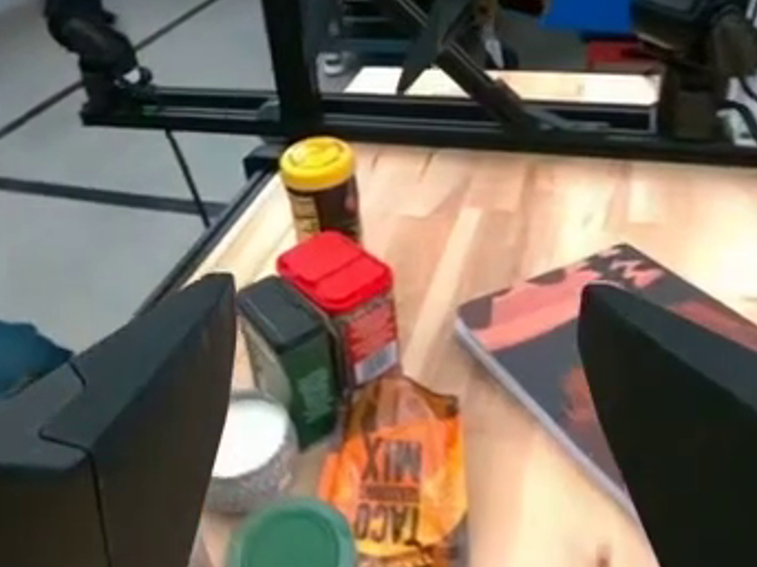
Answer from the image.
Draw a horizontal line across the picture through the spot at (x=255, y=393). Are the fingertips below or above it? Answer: Above
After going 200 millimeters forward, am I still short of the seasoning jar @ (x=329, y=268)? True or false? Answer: True
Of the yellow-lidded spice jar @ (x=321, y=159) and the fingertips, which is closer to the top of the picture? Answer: The yellow-lidded spice jar @ (x=321, y=159)
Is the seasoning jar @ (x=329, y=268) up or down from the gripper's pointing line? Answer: Down
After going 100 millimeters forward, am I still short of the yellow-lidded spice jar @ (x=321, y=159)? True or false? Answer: True
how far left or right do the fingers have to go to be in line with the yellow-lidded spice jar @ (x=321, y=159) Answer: Left 27 millimeters
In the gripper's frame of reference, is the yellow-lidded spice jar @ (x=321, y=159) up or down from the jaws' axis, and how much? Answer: Down 91 millimeters
